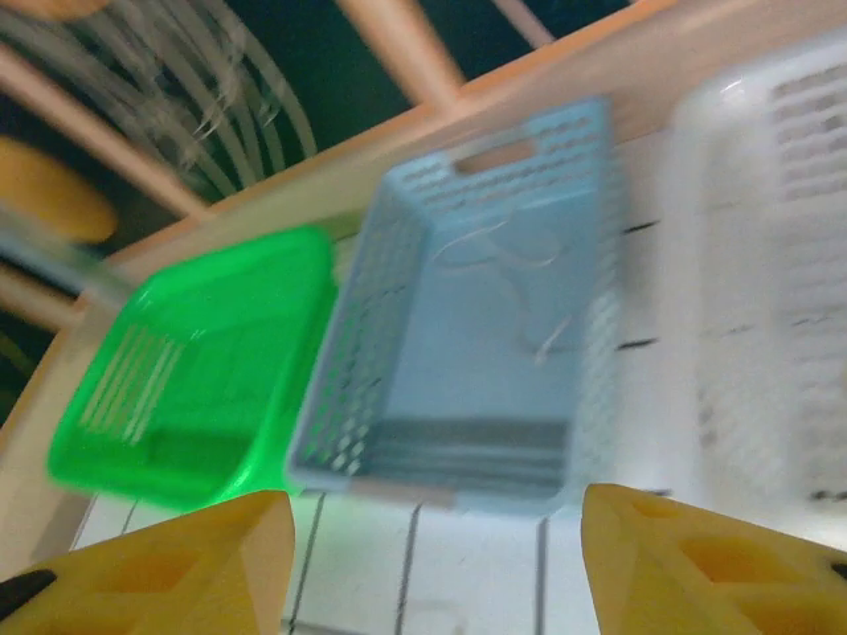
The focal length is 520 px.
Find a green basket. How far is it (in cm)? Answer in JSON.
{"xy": [180, 417], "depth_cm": 62.5}
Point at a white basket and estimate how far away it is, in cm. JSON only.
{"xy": [755, 258], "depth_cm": 30.9}
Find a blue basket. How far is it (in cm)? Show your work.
Position in the image: (463, 389)
Opposite edges: (347, 284), (620, 312)
Span in the image = sqrt((620 - 347)**2 + (312 - 284)**2) = 274 px
True span ~ 21.3 cm
Depth = focal length * true span / span in the image = 520 * 21.3 / 274 = 40.4 cm
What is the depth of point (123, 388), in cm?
63.0
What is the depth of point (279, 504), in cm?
8.7
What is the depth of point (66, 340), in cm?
73.5
